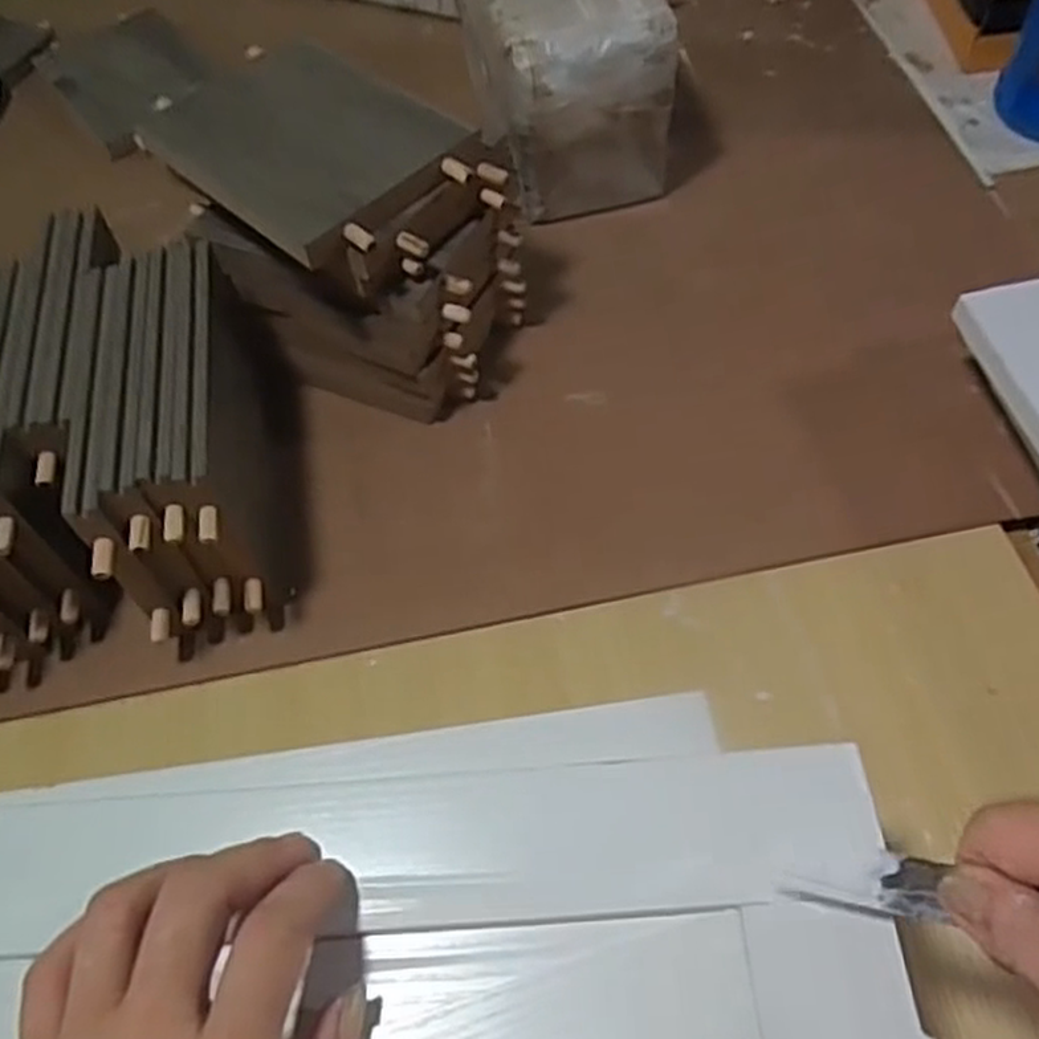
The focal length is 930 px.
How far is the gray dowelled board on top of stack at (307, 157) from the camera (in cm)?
48.0
